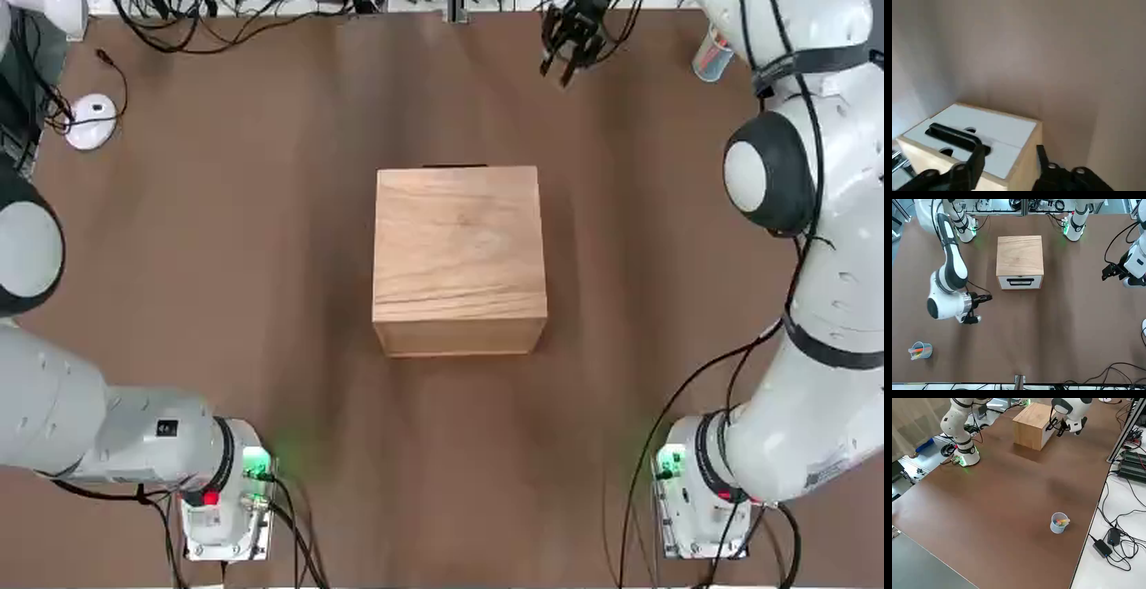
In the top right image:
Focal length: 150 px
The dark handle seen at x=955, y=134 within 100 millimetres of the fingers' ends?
no
